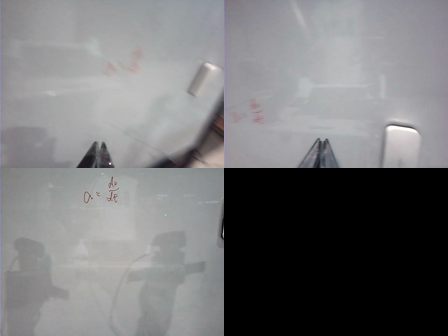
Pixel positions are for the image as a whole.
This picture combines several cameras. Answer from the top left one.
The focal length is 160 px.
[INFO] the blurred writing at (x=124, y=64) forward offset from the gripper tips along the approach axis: 11.1 in
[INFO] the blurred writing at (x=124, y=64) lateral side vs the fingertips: right
